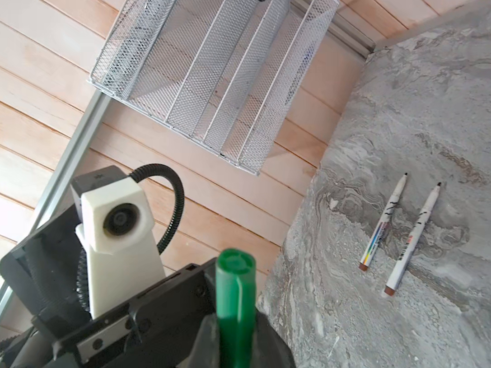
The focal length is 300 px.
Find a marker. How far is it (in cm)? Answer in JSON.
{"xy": [396, 275], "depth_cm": 34.0}
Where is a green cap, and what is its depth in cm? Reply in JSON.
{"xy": [236, 264], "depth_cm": 8.4}
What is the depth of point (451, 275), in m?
0.296
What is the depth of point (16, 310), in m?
0.557
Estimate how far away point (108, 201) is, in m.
0.161
